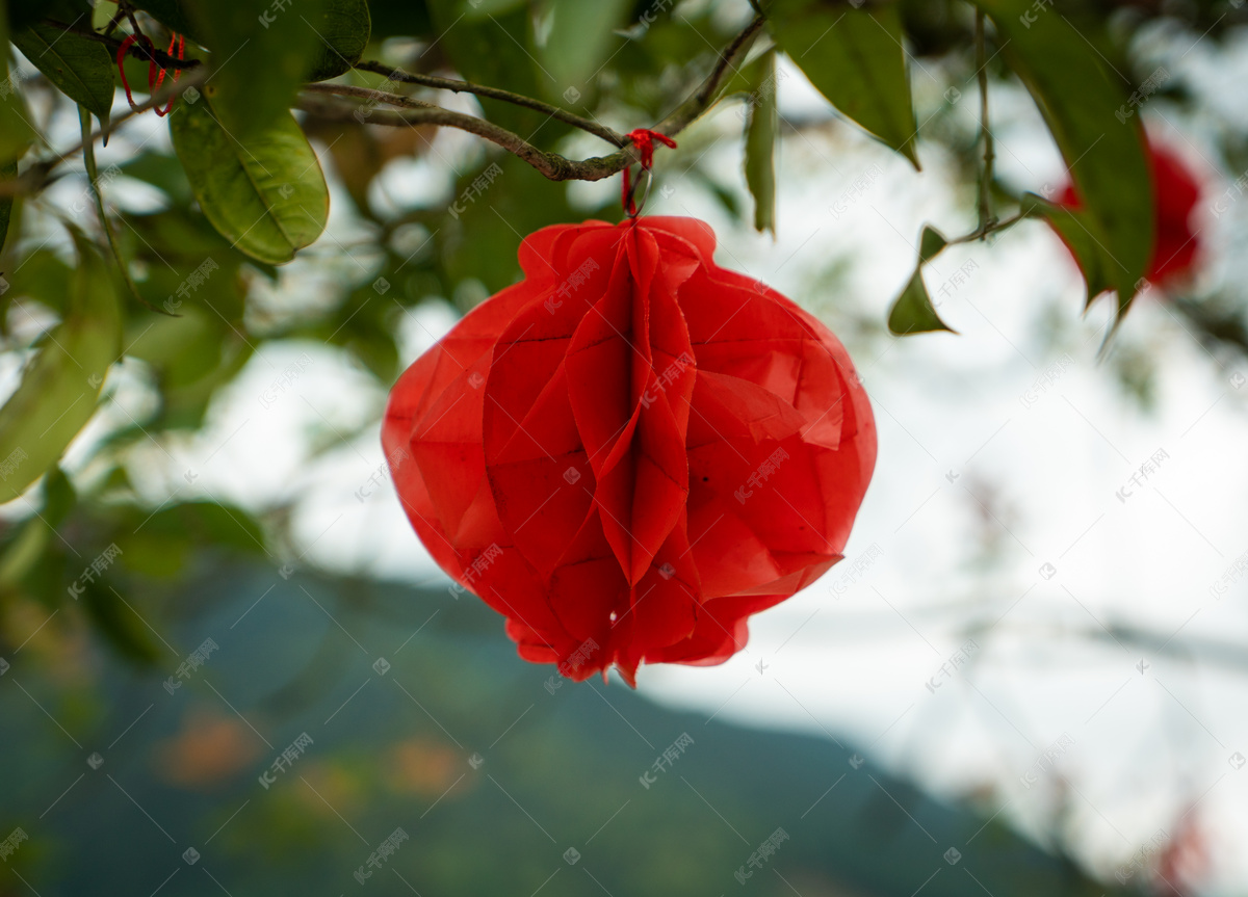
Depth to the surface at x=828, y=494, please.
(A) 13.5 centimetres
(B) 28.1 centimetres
(B) 28.1 centimetres
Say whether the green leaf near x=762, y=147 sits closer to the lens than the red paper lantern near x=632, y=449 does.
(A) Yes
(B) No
(B) No
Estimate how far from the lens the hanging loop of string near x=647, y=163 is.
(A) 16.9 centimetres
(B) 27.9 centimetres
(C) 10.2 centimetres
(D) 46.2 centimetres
(B) 27.9 centimetres
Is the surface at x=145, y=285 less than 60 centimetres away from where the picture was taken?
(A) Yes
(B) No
(A) Yes
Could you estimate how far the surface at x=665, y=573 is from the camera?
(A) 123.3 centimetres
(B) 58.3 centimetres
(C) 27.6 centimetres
(C) 27.6 centimetres
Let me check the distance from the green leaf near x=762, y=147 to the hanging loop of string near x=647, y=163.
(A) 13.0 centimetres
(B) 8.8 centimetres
(B) 8.8 centimetres
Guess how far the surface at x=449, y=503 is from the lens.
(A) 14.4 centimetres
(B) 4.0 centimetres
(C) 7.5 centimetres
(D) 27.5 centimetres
(D) 27.5 centimetres
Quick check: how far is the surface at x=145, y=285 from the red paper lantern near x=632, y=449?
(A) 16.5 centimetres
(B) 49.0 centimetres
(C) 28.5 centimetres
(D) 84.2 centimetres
(C) 28.5 centimetres
